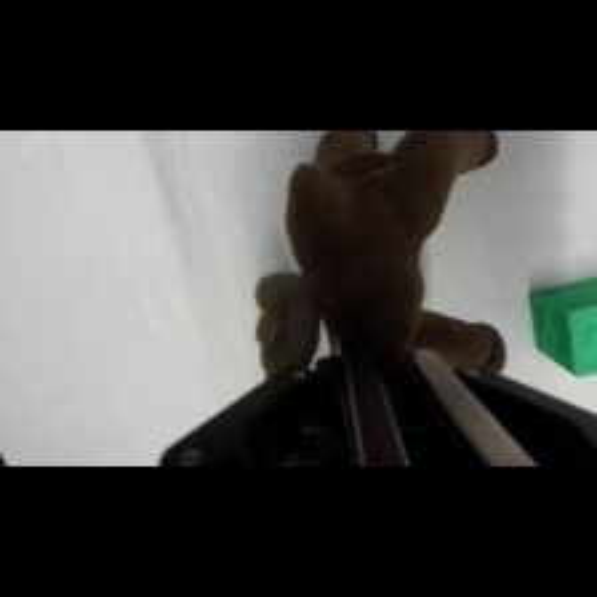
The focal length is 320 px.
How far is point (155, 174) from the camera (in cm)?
27.8
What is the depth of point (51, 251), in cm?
30.5
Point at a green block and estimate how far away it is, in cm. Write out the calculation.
Pixel: (563, 321)
Endpoints: (563, 289), (563, 366)
Size in the image = 366 − 289 = 77 px
Physical size ≈ 6.2 cm
Depth = focal length × physical size ÷ size in the image = 320 × 6.2 ÷ 77 = 25.8 cm
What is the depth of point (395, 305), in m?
0.124
